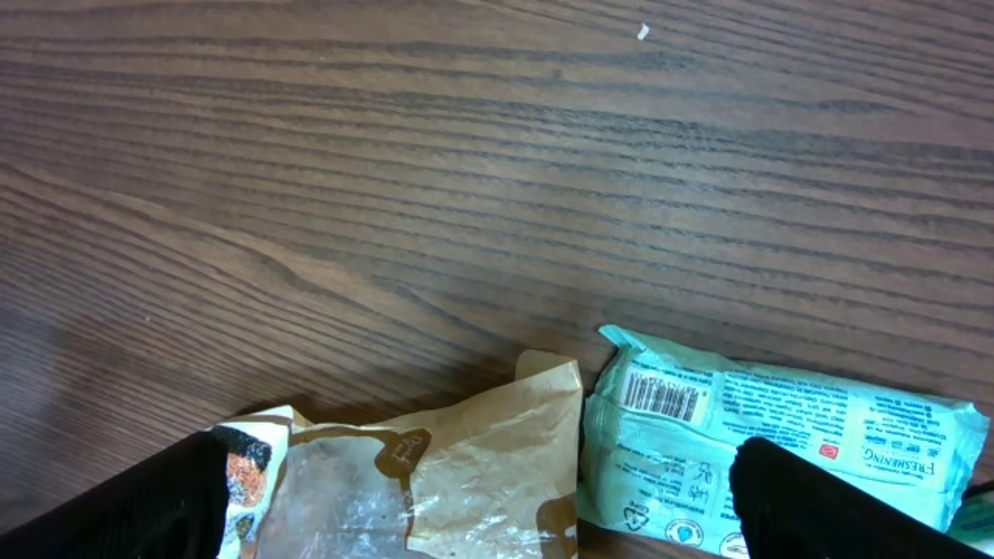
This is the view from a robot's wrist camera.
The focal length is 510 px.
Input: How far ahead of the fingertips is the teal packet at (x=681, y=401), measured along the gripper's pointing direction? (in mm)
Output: I'd say 74 millimetres.
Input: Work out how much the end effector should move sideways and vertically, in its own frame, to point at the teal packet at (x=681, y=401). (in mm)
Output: It's 67 millimetres to the right and 44 millimetres down in the gripper's frame.
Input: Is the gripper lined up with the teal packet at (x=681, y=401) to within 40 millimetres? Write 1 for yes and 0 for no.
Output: 0
